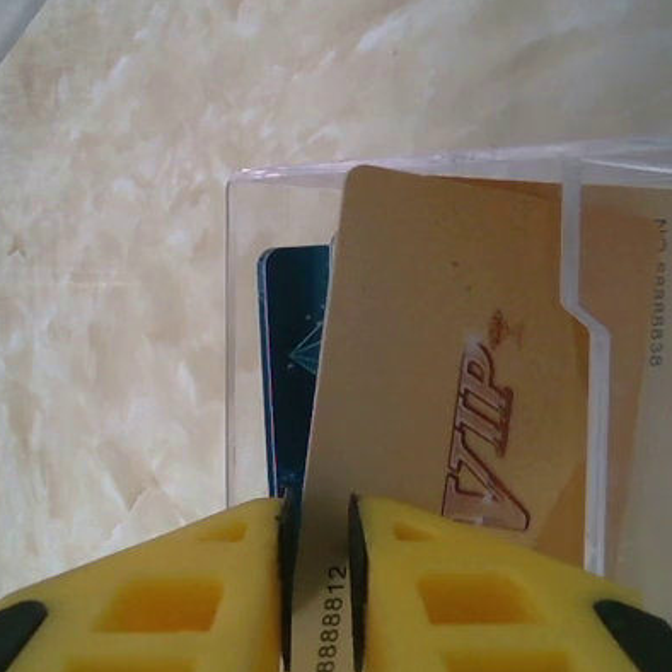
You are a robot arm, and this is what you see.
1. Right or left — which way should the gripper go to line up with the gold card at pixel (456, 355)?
right
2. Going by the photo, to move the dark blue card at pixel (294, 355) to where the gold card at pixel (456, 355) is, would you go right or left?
right
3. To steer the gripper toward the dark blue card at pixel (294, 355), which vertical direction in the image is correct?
up
